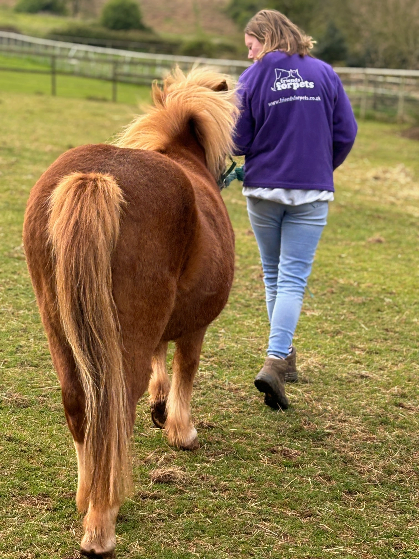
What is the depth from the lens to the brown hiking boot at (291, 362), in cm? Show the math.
Edge pixels: (292, 346), (292, 382)
Physical span across the view ~ 21.2 cm
Span in the image = 382 - 346 = 36 px
Focal length ~ 600 px
Distance = focal length * physical span / span in the image = 600 * 21.2 / 36 = 353.3 cm
